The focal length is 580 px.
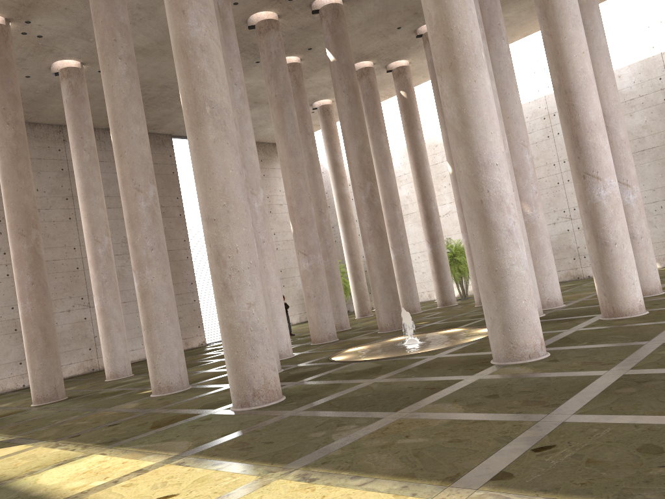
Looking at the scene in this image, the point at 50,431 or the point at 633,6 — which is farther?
the point at 633,6

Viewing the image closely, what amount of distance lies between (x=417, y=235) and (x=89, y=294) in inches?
638

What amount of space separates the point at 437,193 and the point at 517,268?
69.7ft

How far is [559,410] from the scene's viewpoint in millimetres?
5660

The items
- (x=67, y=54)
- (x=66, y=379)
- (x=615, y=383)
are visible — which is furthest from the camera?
(x=66, y=379)

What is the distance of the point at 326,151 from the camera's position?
27620mm

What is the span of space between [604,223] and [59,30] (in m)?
15.7

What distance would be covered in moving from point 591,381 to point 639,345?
2132 mm

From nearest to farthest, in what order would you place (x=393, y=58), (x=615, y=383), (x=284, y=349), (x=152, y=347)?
(x=615, y=383)
(x=152, y=347)
(x=284, y=349)
(x=393, y=58)

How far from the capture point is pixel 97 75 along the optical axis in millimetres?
20422

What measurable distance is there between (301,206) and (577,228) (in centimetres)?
1359

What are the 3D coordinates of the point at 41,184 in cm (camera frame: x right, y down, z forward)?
(-1185, -266, 2348)

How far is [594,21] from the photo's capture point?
14435mm

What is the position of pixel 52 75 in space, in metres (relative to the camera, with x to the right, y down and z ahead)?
(-9.61, -5.97, 19.79)

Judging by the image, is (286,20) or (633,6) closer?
(286,20)

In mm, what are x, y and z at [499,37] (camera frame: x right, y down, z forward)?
(4593, -5823, 15817)

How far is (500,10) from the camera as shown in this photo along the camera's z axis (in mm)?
15973

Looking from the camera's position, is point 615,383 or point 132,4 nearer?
point 615,383

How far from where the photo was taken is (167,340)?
1241 centimetres

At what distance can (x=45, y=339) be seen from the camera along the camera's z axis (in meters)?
15.1

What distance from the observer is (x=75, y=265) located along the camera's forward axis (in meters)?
23.9

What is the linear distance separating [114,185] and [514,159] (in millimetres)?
17871

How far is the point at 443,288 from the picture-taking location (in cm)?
2373
